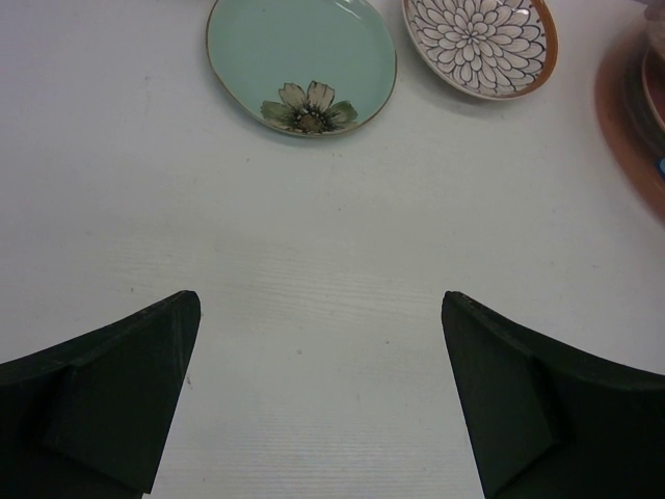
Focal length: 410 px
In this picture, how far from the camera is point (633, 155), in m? Maybe 0.495 meters.
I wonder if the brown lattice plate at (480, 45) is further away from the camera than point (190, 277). Yep
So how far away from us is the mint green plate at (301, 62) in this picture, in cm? That's 41.8 centimeters.
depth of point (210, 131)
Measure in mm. 383 millimeters, roughly.
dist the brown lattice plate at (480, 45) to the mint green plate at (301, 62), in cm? Best guess: 22.8 centimeters.
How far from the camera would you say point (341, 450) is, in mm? Its depth is about 350 millimeters.
